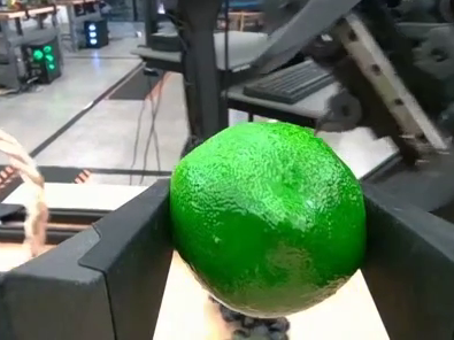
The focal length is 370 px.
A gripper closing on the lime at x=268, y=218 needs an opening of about 4.3 cm.
